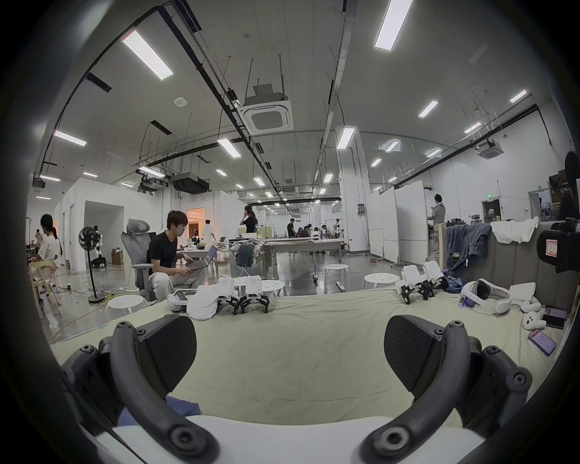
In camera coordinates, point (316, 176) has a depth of 7.44 meters.
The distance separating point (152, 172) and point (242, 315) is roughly 6.86 meters.
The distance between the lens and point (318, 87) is 3.83 meters.
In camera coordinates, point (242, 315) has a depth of 0.77 meters.
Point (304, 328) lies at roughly 0.63 meters from the camera.
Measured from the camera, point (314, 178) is 7.84 meters away.
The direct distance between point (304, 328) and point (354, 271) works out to 3.37 meters.
